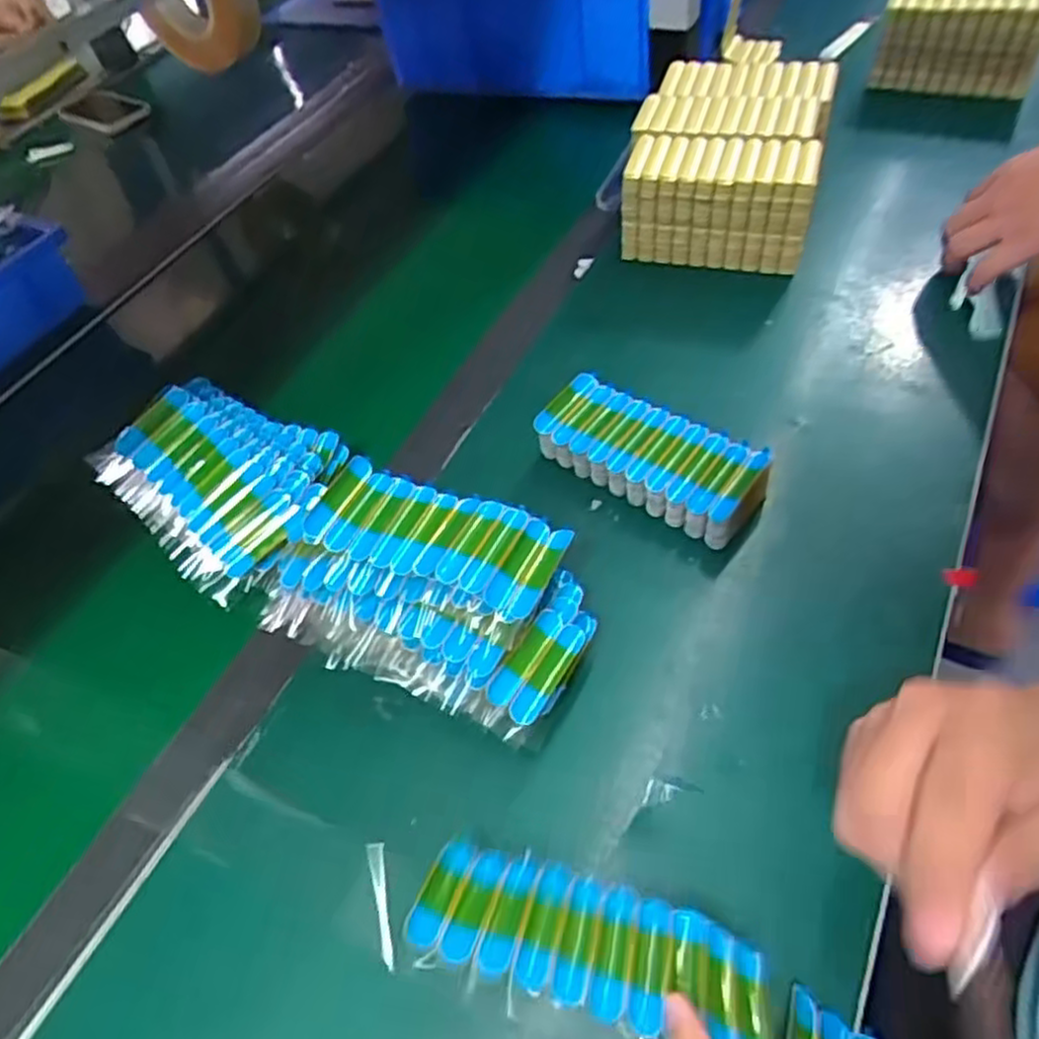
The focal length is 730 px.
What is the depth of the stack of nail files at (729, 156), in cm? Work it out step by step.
Endpoints: (742, 39), (699, 268)
True span: about 21.8 cm
Apparent span = sqrt((742 - 699)^2 + (268 - 39)^2) = 233 px
Depth = focal length * true span / apparent span = 730 * 21.8 / 233 = 68.3 cm
